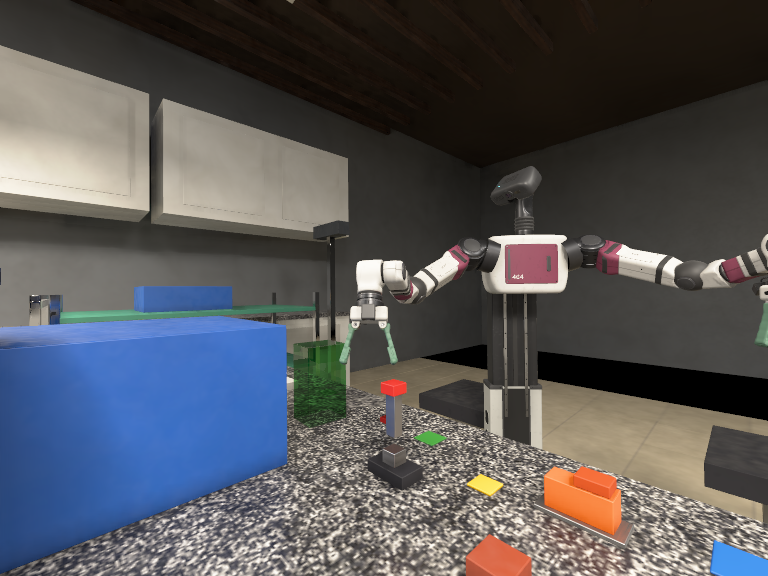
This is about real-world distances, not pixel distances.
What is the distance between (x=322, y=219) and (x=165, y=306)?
212.9 centimetres

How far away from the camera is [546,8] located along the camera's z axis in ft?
11.20

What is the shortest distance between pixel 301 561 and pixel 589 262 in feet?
3.83

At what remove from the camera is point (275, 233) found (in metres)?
4.00

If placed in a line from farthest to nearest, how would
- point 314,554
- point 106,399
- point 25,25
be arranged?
point 25,25
point 106,399
point 314,554

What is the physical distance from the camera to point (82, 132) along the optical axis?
2563 mm

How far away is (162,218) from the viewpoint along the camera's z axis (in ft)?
10.29

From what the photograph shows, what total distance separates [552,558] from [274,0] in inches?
175.06

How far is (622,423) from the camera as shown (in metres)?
3.14

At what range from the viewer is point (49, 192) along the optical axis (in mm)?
2443

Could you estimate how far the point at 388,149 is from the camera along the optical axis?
19.147 feet

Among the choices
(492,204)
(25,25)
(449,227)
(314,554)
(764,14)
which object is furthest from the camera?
(492,204)

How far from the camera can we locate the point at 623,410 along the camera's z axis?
347.1cm

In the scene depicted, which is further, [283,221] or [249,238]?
[249,238]

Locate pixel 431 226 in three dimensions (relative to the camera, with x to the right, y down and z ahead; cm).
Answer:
(93.2, -120.6, 661.0)

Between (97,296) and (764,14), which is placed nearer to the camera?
(97,296)

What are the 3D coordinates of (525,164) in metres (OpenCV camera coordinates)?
(2.969, -2.591, 7.070)

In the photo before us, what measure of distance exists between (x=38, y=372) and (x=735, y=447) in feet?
6.39

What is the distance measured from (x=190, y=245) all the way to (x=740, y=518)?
427.0 cm

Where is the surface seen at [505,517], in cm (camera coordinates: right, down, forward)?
(19.9, 37.5, 55.1)

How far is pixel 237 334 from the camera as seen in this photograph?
0.66m

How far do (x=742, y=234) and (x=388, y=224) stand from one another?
16.838 feet

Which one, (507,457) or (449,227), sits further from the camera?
(449,227)
